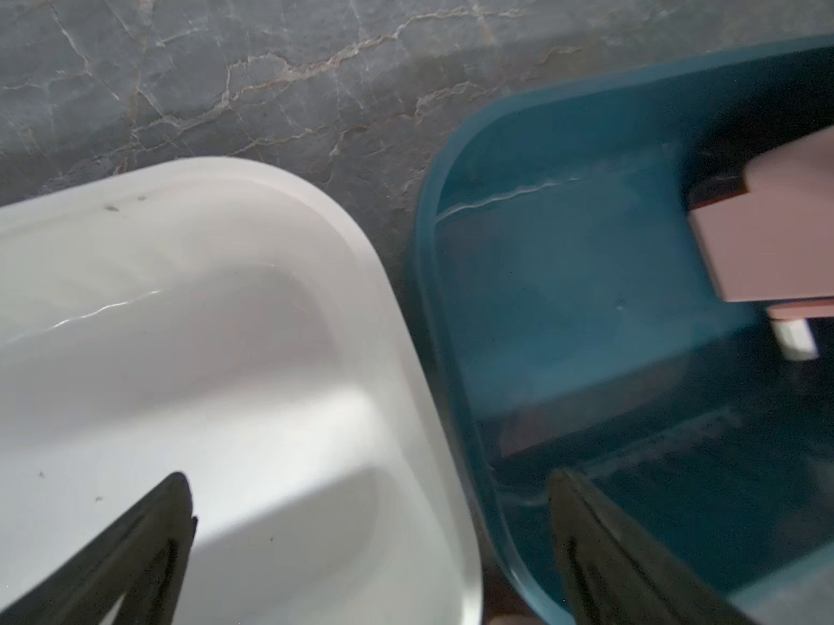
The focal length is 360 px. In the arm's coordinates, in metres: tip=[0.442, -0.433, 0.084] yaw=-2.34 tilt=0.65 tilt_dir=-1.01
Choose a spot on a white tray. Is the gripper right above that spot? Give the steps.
White tray: at (125, 369)
Going straight down, the gripper lands at: (340, 440)
Gap right in the picture ≈ -0.087 m
Gap up in the picture ≈ 0.028 m
Picture right, in the arm's axes = (cos(yaw), sin(yaw)) = (cos(-2.34), sin(-2.34)) = (-0.696, -0.718)
Picture up, in the arm's axes = (-sin(yaw), cos(yaw)) = (0.718, -0.696)
Move = gap right · picture right + gap up · picture up = -0.087 · (-0.696, -0.718) + 0.028 · (0.718, -0.696) = (0.081, 0.043) m
Goal = tip + move = (0.442, -0.433) + (0.081, 0.043) = (0.523, -0.390) m
Length of the move = √(0.081² + 0.043²) = 0.092 m
Lined up (within 0.02 m)? 0.092 ≥ 0.02, so no
